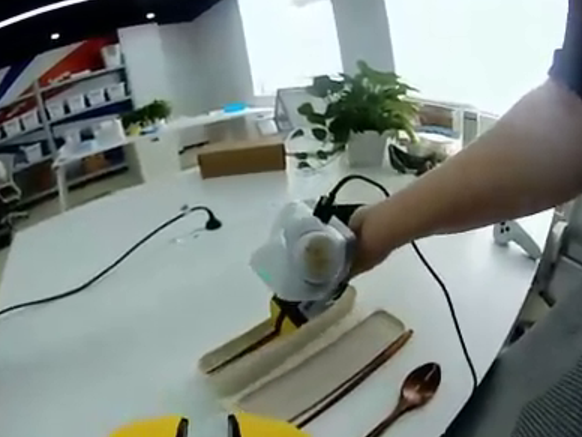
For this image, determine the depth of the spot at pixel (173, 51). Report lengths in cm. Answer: 530.5
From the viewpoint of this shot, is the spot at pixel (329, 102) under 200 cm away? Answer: yes
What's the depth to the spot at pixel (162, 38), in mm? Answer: 5120
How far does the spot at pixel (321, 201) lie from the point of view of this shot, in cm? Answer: 26.3
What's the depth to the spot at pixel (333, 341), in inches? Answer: 15.0
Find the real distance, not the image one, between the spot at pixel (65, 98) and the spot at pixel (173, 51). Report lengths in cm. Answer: 223.0
